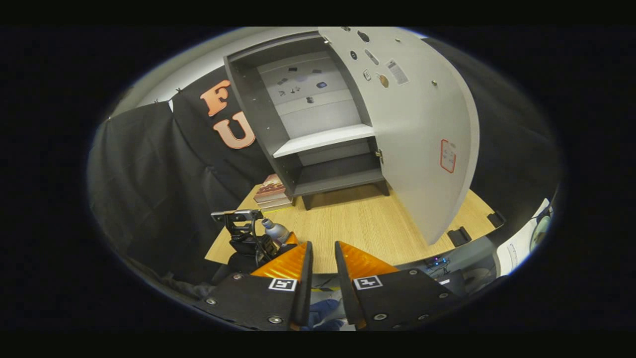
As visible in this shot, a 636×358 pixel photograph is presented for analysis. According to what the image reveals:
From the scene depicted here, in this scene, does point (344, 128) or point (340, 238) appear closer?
point (340, 238)

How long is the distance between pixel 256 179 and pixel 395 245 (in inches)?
42.56

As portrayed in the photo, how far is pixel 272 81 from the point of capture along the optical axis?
2.307 feet

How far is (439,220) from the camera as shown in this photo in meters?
0.24

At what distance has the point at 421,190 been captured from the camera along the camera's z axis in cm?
30.5

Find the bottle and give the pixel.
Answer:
(276, 229)

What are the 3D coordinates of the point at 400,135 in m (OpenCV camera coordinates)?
(0.189, -0.125, 0.319)

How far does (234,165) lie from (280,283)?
1204 mm

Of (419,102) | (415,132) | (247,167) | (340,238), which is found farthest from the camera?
(247,167)

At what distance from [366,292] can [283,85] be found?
3.243 feet

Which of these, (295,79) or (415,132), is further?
(295,79)

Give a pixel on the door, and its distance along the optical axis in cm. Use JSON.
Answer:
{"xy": [422, 139], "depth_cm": 23.1}

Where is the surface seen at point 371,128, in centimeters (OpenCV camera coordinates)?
(22.1, -26.0, 60.0)

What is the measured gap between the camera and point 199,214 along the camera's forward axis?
1049mm

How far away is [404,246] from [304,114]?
88.2 centimetres

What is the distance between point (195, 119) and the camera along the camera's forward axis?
0.82 metres

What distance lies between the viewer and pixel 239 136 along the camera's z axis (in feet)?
3.15

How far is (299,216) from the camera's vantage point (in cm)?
71.2

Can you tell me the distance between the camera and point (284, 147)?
0.71 meters
